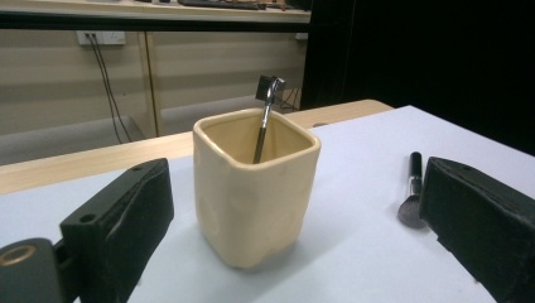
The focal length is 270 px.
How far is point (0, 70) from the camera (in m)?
0.994
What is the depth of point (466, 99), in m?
0.959
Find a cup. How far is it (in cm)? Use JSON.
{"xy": [255, 190], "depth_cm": 18.1}
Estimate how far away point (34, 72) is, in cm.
104.9
